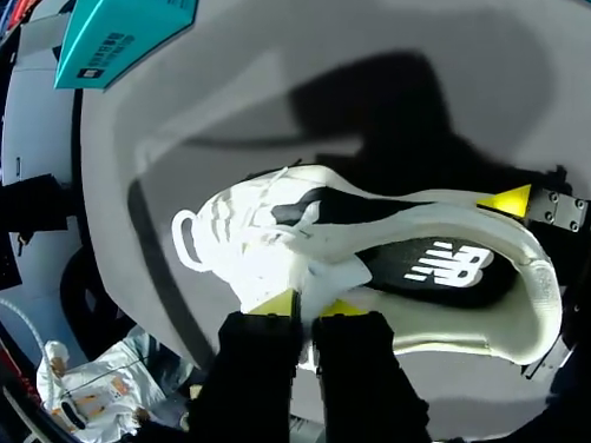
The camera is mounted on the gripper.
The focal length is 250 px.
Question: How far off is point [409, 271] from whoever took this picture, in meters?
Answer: The range from the camera to point [409, 271] is 0.155 m.

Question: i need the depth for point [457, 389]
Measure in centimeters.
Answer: Along the camera's viewing axis, point [457, 389] is 19.8 cm out.

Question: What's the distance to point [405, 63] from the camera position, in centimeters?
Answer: The depth of point [405, 63] is 15.2 cm.

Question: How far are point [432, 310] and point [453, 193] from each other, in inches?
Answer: A straight line from point [432, 310] to point [453, 193] would be 3.3 in long.

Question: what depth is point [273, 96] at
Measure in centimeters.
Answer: Seen from the camera, point [273, 96] lies at a depth of 21.2 cm.

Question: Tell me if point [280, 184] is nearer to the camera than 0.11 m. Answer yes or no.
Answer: No.

